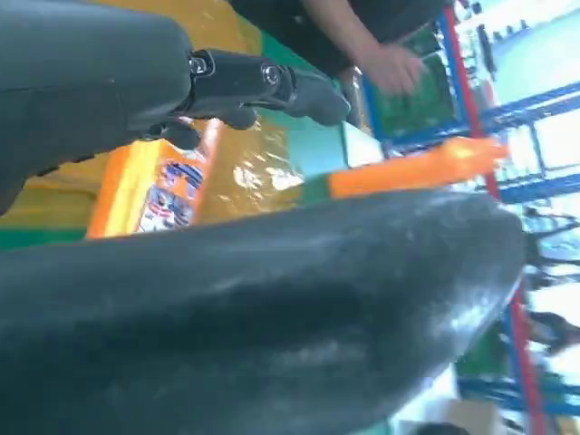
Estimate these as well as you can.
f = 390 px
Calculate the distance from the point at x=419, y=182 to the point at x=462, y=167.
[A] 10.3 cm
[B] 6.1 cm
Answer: B
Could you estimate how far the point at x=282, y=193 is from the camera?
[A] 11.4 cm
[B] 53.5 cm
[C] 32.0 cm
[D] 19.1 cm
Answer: B
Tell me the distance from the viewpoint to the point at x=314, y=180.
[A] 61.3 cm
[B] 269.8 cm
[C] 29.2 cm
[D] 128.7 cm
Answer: A
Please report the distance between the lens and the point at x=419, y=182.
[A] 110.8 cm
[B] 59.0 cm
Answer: B
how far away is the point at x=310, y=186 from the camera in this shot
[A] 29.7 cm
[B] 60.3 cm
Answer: B
